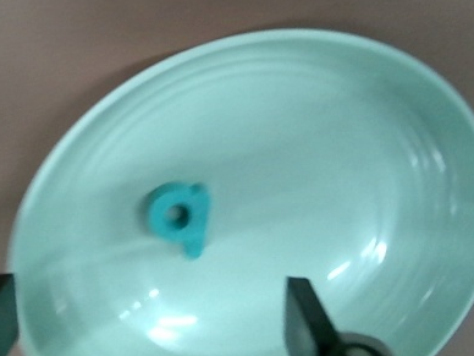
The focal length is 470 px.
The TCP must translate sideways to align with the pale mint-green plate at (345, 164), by 0.08 metres to the right.
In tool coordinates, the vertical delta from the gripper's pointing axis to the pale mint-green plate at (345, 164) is 0.04 metres up.
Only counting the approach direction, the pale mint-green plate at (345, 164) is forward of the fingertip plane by 0.04 metres.
